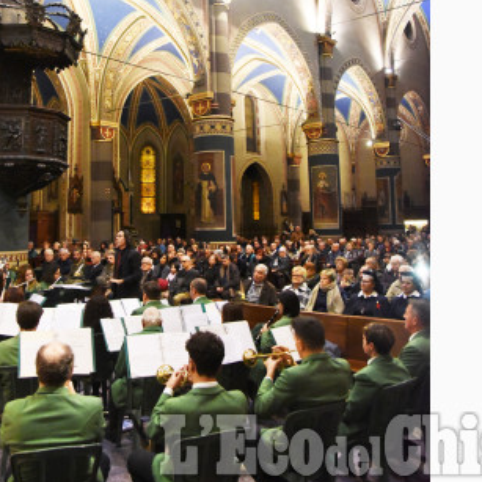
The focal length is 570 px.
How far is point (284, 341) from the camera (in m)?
3.900
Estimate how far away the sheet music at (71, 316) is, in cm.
457.8
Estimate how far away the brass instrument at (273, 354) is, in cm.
337.7
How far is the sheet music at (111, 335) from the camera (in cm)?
430.1
